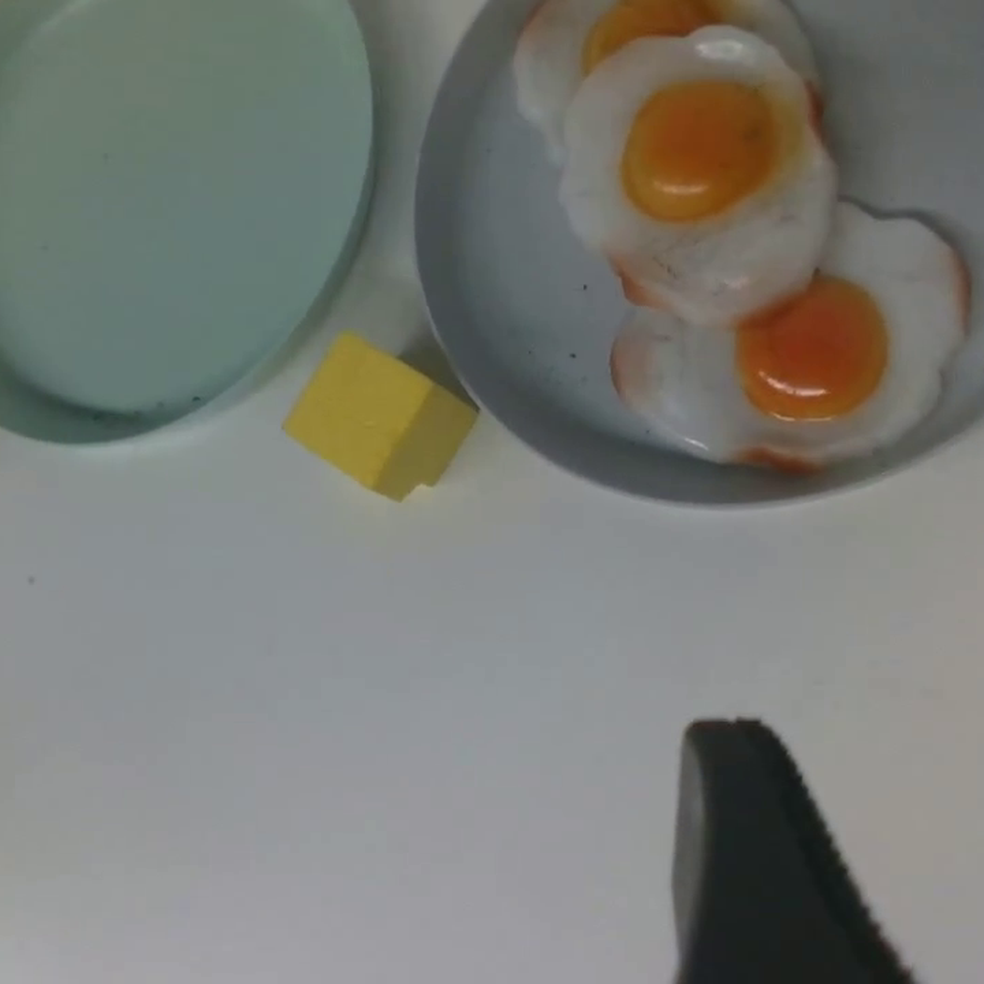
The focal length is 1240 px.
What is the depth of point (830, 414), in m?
0.316
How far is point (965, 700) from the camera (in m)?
0.301
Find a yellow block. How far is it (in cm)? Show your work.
Position in the image: (377, 418)
Edge pixels: (312, 380), (447, 463)
Apparent span = sqrt((447 - 312)^2 + (463 - 380)^2) = 158 px
Actual span: about 4.6 cm
Depth = focal length * actual span / apparent span = 1240 * 4.6 / 158 = 36.1 cm
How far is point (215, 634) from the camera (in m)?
0.387
